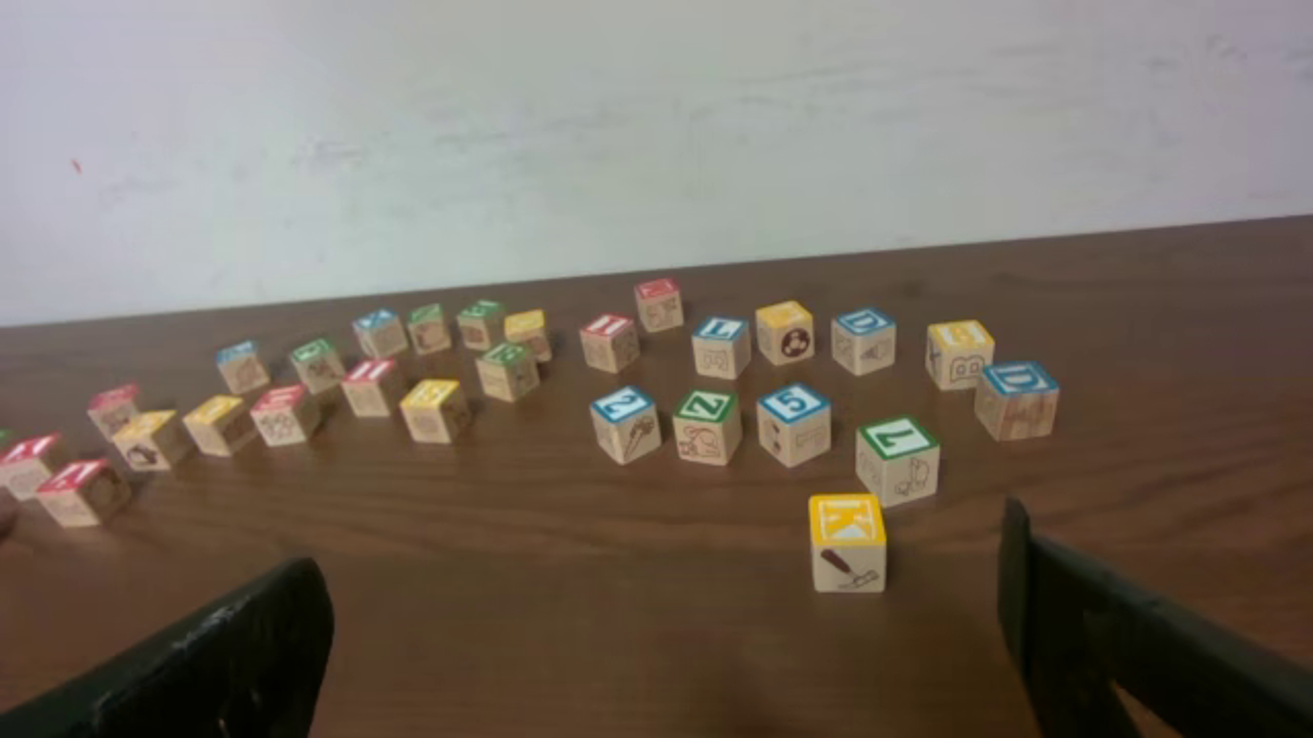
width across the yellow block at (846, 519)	0.029 meters.
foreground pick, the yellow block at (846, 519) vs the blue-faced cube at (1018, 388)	The yellow block.
